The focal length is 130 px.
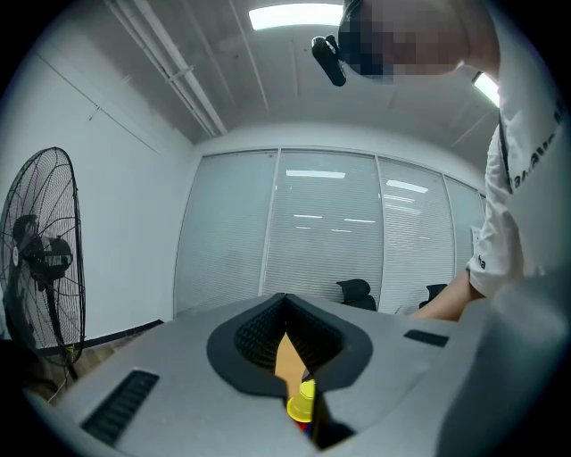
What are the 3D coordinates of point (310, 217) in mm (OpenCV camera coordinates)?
(231, -100, 1211)

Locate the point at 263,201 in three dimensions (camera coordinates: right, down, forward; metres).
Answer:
(-0.206, -0.266, 1.296)

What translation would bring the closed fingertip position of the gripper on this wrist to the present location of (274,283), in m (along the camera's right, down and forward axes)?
(-0.099, 0.434, 1.029)

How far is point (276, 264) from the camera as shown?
1169mm

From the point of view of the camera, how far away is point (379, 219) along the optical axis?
44.24 inches

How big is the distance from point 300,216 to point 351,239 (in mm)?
512

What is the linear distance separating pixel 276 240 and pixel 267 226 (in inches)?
6.17

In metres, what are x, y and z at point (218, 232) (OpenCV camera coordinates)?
(-0.683, 0.043, 1.302)

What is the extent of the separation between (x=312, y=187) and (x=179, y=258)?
5.488 ft

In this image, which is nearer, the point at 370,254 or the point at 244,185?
the point at 370,254

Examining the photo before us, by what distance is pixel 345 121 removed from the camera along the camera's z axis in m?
1.386

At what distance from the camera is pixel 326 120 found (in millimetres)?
1415

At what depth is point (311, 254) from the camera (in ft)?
3.762

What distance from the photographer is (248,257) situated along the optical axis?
47.71 inches

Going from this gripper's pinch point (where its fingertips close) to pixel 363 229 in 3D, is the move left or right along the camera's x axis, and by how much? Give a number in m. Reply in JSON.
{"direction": "right", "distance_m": 0.712}

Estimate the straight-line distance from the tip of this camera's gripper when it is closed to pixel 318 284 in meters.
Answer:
1.107

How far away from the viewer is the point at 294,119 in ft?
4.826

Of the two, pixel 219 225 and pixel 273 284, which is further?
pixel 219 225

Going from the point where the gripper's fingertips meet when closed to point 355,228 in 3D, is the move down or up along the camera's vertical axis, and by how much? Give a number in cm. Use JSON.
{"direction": "up", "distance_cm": 5.6}

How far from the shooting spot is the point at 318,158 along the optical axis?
1317 mm

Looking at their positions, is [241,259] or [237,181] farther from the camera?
[237,181]

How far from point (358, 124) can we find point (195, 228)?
7.764ft

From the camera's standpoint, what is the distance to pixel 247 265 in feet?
3.933

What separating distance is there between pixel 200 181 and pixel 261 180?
82.7 cm

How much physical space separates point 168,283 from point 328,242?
183.7 centimetres
